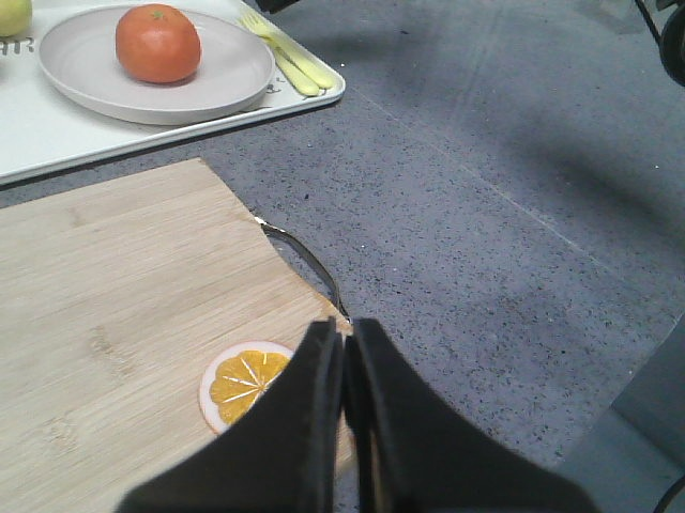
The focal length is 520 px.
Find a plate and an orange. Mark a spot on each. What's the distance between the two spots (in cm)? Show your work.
Plate: pixel (77, 56), depth ≈ 48.0 cm
Orange: pixel (157, 40), depth ≈ 43.7 cm
Offset in the image plane ≈ 8.7 cm
Depth offset = 48.0 - 43.7 = 4.3 cm
Total distance = √(offset in the image plane² + depth offset²) = √(8.7² + 4.3²) = 9.7 cm
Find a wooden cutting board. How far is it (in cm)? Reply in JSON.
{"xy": [134, 277], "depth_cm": 30.4}
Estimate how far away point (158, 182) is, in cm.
36.7
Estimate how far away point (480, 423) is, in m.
0.29
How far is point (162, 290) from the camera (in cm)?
30.1
